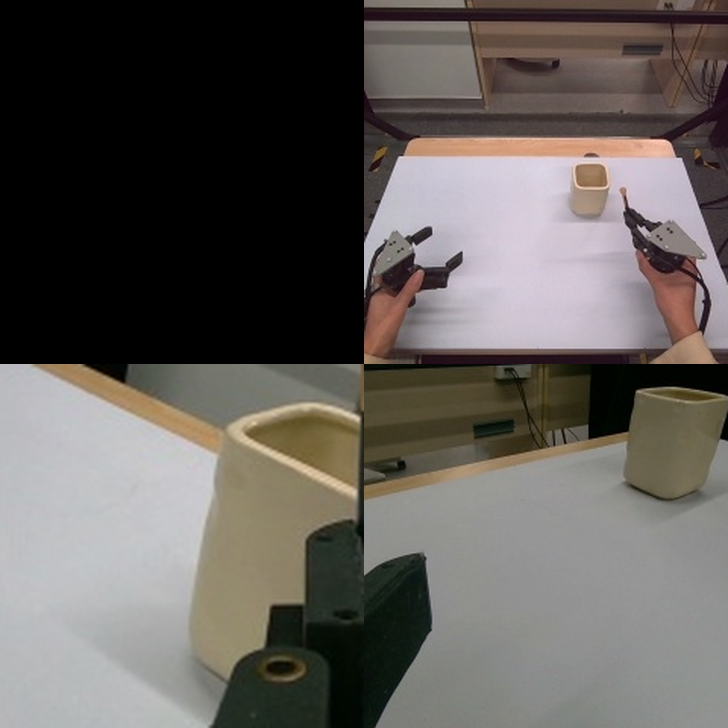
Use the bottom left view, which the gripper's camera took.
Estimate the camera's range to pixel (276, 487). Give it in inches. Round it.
8

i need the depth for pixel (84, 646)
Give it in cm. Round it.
27

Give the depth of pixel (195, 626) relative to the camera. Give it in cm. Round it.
26

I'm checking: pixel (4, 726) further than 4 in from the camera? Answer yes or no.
yes

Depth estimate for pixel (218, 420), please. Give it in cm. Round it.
175

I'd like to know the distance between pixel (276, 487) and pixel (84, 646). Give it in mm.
117

